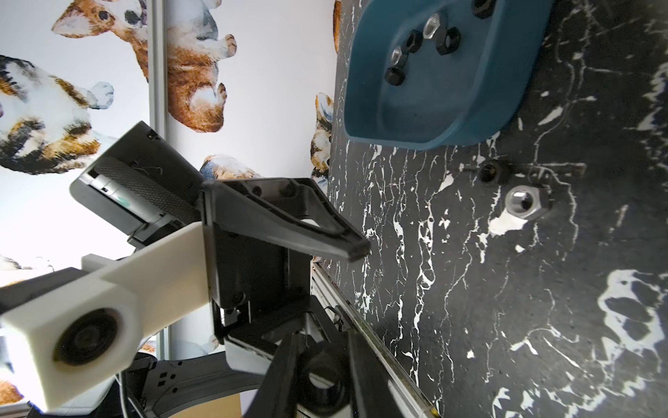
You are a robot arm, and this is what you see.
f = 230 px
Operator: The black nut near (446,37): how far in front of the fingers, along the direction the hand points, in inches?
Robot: For the fingertips to be even with the black nut near (446,37), the arm must advance 9.6 in.
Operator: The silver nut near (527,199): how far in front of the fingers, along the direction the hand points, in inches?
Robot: For the fingertips to be even with the silver nut near (527,199), the arm must advance 4.3 in.
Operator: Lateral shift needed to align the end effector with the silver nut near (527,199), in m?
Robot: Relative to the jaws, the side-to-side position of the silver nut near (527,199) is 0.161 m to the right.
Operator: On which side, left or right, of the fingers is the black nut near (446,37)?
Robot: Horizontally, the black nut near (446,37) is offset from the gripper to the right.
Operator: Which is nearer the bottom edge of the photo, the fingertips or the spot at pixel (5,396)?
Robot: The spot at pixel (5,396) is nearer the bottom of the photo than the fingertips.
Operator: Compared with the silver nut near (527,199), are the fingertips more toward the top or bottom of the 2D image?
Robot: The fingertips are closer to the bottom edge than the silver nut near (527,199).
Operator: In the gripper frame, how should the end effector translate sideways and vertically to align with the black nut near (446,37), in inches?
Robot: To center the black nut near (446,37) on the tool axis, the gripper moves 5.1 in to the right and 5.2 in up.
